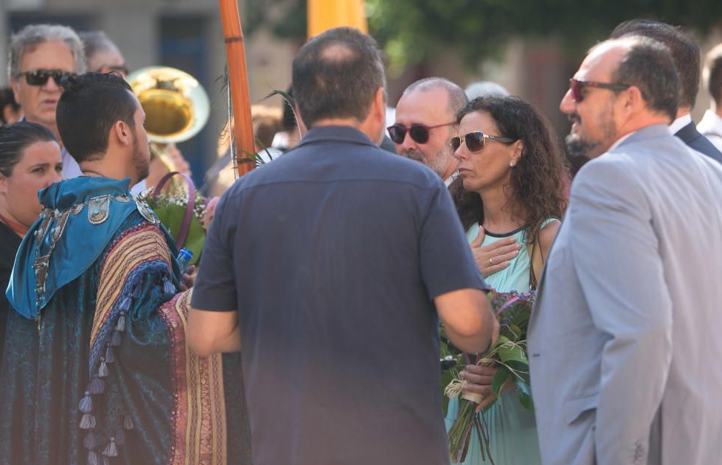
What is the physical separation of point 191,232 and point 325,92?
2.88m

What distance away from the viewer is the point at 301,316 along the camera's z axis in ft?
18.4

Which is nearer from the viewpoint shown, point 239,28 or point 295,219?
point 295,219

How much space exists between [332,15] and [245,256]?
754 centimetres

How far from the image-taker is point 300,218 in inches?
221

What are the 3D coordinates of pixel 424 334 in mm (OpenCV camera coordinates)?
(171, 276, 5692)

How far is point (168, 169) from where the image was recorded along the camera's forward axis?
12.5 meters

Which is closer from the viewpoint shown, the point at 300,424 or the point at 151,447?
the point at 300,424

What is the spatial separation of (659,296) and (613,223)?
0.76 feet

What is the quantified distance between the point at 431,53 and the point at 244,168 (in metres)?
20.2

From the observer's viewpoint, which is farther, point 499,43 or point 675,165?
point 499,43

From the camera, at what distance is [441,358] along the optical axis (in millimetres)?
7169

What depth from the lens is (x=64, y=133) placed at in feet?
23.7

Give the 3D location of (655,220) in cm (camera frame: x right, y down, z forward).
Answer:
(75, -3, 538)

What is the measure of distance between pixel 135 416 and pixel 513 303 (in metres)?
1.30

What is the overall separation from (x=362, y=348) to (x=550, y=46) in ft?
106

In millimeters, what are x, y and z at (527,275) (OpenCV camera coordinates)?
(590, 154, 7458)

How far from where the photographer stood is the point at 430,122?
945 cm

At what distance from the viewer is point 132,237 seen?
6.96 m

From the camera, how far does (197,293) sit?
5.94m

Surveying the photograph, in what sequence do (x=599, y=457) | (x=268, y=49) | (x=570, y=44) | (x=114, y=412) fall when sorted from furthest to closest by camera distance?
(x=268, y=49), (x=570, y=44), (x=114, y=412), (x=599, y=457)

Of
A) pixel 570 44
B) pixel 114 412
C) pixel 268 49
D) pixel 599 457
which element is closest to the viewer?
pixel 599 457

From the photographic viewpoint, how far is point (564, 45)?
87.2 ft
